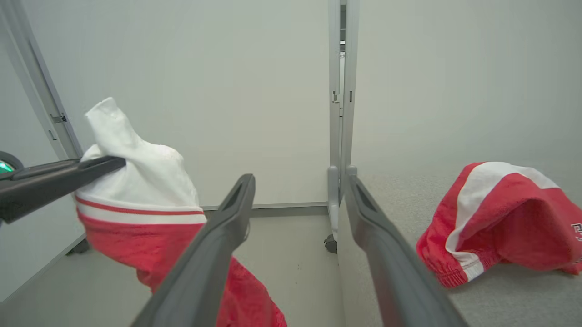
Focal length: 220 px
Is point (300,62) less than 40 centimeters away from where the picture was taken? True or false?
False
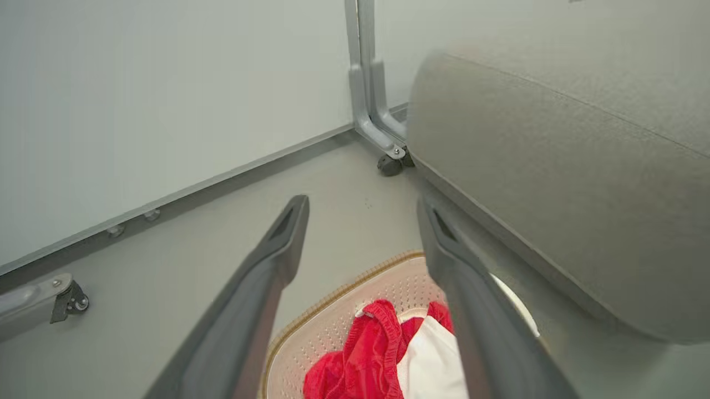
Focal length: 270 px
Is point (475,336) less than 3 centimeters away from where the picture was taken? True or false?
False
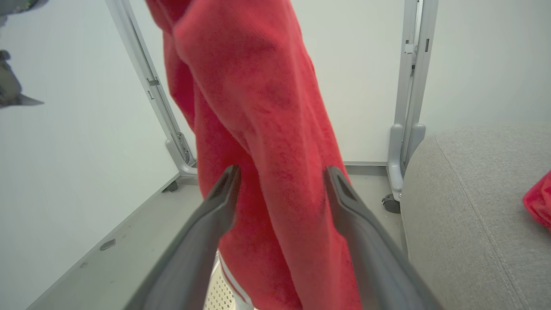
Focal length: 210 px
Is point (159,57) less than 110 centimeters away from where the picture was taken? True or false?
True
